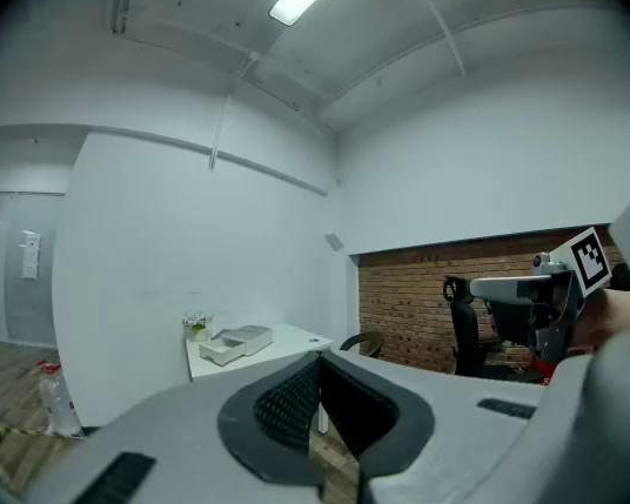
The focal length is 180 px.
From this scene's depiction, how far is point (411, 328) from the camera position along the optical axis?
57.76 inches

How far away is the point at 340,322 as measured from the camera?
1.852m

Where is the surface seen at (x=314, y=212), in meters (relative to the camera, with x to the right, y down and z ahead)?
(-0.006, -0.439, 1.928)

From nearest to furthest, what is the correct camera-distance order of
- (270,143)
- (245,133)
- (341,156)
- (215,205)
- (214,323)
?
(214,323)
(215,205)
(245,133)
(270,143)
(341,156)

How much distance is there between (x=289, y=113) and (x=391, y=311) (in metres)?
2.440

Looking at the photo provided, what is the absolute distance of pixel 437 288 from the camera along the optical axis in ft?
4.453

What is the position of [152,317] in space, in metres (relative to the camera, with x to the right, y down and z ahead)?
(-1.050, 0.405, 0.857)

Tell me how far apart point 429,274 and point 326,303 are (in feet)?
3.533

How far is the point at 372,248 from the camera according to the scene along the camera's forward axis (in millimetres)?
1746

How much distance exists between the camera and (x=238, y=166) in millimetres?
1395

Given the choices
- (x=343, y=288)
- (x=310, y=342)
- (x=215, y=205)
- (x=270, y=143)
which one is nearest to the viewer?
(x=310, y=342)

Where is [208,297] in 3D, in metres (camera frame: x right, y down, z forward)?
(-0.759, 0.318, 1.129)

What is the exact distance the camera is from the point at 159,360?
82.2cm

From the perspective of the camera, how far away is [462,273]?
1217mm

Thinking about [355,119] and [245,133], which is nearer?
[245,133]

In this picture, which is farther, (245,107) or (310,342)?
(245,107)

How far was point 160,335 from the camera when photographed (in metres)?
0.869

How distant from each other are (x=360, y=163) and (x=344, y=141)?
0.503 m

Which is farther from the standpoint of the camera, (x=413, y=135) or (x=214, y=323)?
(x=413, y=135)

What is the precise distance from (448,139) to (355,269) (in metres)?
1.627

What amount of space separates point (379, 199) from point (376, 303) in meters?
1.100

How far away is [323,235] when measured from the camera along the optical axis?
1973 millimetres

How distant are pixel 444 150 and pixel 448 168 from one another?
0.187m
